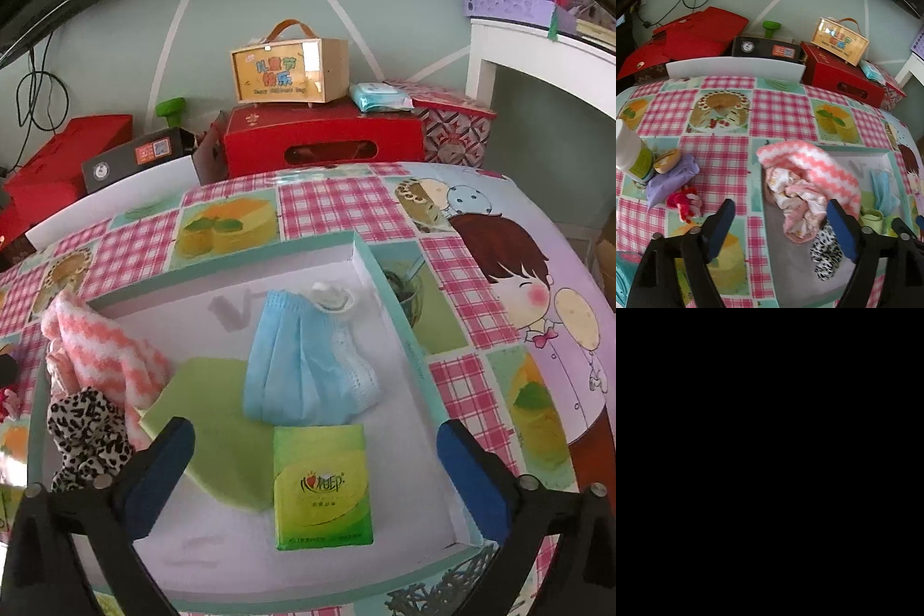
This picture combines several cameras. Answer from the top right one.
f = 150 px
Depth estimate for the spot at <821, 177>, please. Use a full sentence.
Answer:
Relative to the camera, the spot at <821, 177> sits at a depth of 15.7 centimeters.
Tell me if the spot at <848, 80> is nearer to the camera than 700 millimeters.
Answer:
Yes
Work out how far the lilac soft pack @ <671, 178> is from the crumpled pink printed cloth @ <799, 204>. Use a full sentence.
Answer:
Measured in 3D, the distance from the lilac soft pack @ <671, 178> to the crumpled pink printed cloth @ <799, 204> is 16.6 centimeters.
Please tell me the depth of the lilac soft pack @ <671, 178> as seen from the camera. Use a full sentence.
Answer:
From the viewpoint of this photo, the lilac soft pack @ <671, 178> is 15.5 centimeters away.
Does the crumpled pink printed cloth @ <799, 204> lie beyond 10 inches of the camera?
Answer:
No
